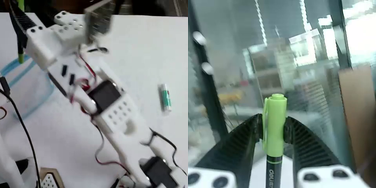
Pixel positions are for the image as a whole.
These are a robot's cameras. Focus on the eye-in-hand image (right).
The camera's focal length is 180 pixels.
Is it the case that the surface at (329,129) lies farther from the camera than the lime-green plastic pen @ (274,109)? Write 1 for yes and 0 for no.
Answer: 1
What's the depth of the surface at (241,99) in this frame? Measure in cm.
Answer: 66.7 cm.
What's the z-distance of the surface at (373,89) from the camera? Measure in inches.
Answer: 45.9 in.
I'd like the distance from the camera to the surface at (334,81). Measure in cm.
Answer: 96.2 cm.
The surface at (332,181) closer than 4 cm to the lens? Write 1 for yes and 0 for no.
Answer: 0
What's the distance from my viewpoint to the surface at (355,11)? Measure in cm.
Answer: 109.0 cm.
